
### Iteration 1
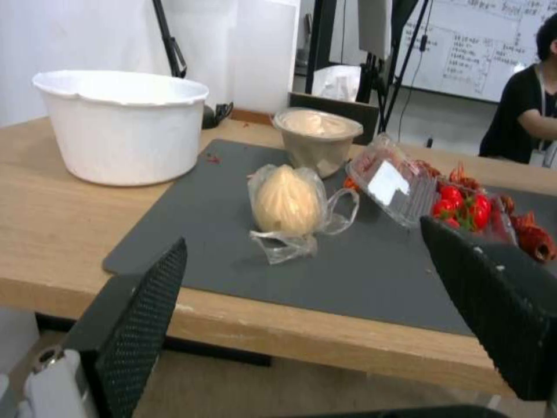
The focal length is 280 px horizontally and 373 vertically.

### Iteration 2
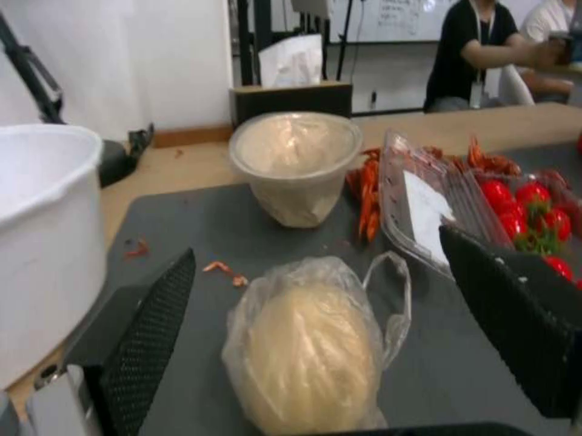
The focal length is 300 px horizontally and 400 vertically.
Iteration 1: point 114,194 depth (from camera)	15 inches.
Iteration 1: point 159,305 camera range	4 inches.
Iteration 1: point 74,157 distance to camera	15 inches.
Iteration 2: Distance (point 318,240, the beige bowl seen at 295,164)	4 inches.
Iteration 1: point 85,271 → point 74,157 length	7 inches.
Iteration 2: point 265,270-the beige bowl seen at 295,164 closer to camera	Point 265,270.
